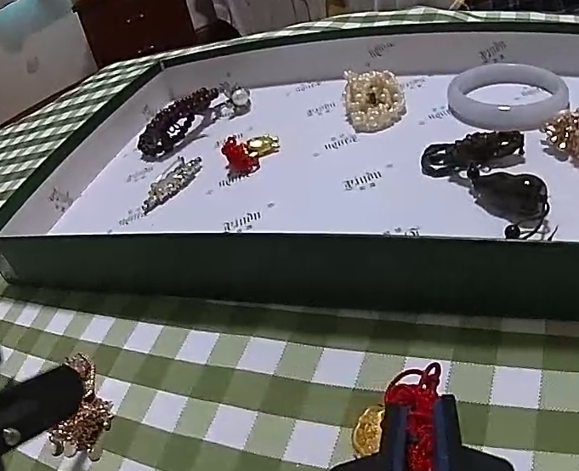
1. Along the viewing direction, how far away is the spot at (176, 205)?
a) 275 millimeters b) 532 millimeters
a)
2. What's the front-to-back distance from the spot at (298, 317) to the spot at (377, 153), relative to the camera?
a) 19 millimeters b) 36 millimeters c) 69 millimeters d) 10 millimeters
c)
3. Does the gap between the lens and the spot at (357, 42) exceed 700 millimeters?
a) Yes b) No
b)
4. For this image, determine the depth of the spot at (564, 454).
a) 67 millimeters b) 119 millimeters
b)
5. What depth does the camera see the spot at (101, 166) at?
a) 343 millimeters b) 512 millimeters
a)
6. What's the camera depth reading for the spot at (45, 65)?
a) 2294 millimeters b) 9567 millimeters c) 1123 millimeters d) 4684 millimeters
a)
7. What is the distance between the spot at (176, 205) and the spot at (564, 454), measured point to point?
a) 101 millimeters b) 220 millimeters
b)
